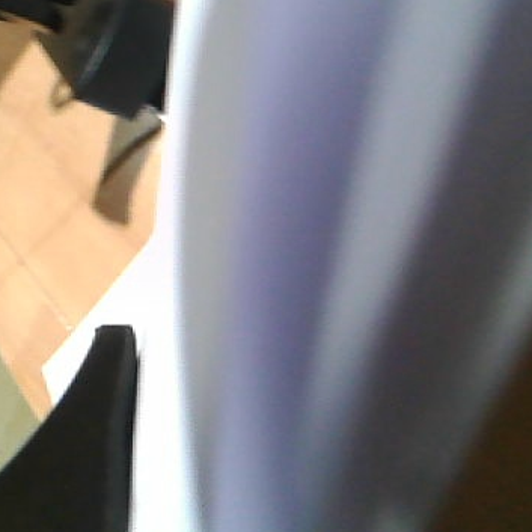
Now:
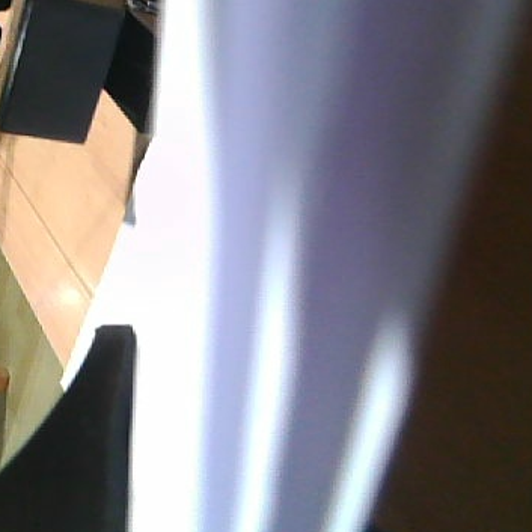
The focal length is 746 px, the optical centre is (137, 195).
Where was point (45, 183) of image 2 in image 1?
[0, 186]
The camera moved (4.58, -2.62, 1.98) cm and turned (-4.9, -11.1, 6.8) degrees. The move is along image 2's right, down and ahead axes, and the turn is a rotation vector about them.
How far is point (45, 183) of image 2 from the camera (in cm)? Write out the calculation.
Match in image 1: (0, 186)
Lens distortion: small
Corrected for the turn = (0, 186) rotated by (4.9, 11.1, -6.8) degrees = (142, 130)
Shift in x = 142 - 45 = 97 px
Pixels from centre = 142 - 137 = 5 px
Depth = (focal length × move right - pixels from centre × move ahead) / shift = (746 × 4.58 - 5 × 1.98) / 97 = (3416.68 - 9.9) / 97 = 3406.78 / 97 = 35.1 cm
